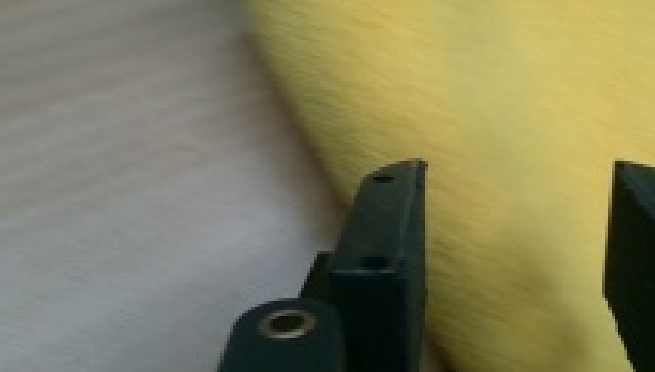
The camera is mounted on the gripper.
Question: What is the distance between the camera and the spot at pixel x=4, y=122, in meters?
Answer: 0.145 m or so.

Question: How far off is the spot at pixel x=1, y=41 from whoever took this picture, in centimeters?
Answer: The spot at pixel x=1, y=41 sits about 15.5 cm away.

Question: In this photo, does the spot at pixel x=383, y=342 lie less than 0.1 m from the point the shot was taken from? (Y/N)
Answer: Y

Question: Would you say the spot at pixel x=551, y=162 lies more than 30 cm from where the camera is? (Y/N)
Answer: N

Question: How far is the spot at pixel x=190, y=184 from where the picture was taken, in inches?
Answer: Its depth is about 5.6 in.

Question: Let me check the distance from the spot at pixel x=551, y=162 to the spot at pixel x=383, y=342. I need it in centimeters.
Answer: It comes to 8.4 cm.

